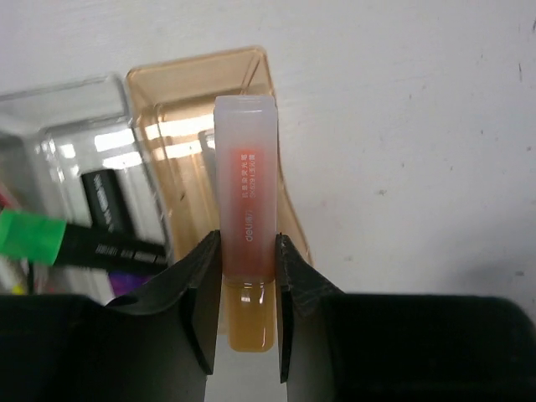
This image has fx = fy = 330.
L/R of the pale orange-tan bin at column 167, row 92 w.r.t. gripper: Left.
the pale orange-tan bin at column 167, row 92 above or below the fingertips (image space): Above.
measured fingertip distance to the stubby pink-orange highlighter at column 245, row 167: 4 centimeters.
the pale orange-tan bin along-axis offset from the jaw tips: 12 centimeters.
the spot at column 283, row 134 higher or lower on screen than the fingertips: Higher.
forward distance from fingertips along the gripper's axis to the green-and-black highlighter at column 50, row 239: 2 centimeters.
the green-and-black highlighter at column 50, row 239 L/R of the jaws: Left.
